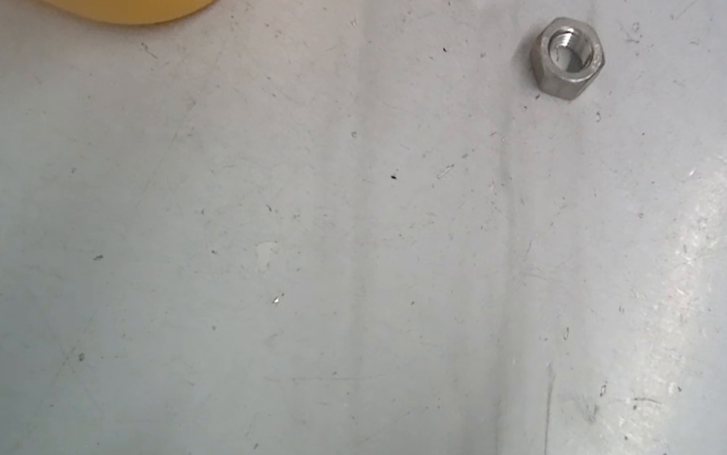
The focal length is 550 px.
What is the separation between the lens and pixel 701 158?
0.18 metres

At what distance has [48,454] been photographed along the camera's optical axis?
18.0cm

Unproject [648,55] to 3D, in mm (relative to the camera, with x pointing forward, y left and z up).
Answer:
(192, -109, 62)

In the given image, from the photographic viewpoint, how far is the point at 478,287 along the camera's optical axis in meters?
0.18

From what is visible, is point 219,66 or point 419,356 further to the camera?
point 219,66

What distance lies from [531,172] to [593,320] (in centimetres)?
5.3

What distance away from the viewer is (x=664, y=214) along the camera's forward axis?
0.18 m

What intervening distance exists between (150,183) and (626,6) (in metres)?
0.18

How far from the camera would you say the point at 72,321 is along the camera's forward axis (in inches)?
7.33

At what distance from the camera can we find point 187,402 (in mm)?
180

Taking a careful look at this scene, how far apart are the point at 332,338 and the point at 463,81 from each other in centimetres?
9.4

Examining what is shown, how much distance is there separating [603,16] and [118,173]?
176 millimetres

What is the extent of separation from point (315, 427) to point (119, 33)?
0.442 feet

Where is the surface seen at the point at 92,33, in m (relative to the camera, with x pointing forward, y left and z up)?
(0.202, 0.084, 0.059)

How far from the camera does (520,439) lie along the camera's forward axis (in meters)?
0.17

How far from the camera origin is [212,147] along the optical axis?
19.3 centimetres

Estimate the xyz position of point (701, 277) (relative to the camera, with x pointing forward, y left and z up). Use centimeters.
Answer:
(17.6, -12.1, -1.7)

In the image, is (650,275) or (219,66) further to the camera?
(219,66)

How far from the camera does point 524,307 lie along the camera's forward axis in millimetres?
178

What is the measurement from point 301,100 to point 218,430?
100 millimetres
